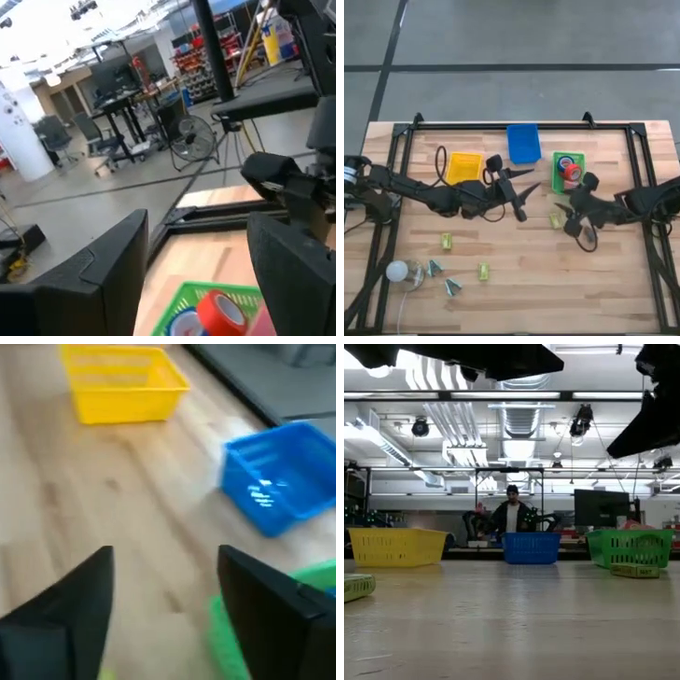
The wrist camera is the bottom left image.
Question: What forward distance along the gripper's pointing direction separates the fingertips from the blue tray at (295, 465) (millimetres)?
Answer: 310 millimetres

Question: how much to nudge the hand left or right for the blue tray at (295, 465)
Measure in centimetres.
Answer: right by 19.5 centimetres

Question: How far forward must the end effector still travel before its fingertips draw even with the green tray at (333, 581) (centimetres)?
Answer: 12.3 centimetres

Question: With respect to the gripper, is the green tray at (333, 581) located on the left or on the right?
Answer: right

